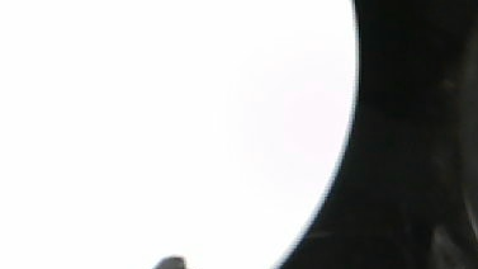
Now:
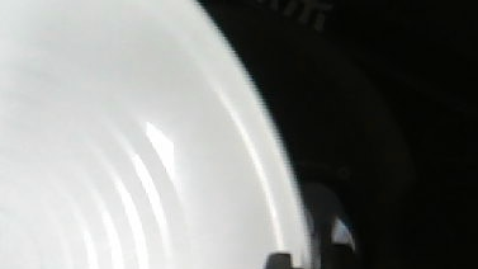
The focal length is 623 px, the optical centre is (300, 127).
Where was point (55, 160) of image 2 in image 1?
out of view
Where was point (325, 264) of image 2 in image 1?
on the gripper
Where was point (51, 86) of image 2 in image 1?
out of view
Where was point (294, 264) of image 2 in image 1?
on the gripper
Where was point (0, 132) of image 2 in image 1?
out of view
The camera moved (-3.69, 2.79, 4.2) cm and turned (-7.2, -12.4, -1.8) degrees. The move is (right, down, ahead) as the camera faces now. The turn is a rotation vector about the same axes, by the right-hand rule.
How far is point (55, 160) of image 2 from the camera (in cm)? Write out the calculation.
Match in image 1: out of view, so can't triangulate
Depth ≈ 14.6 cm
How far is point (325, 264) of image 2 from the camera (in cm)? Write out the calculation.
Match in image 1: it moves with the camera, so can't triangulate
Depth ≈ 10.5 cm
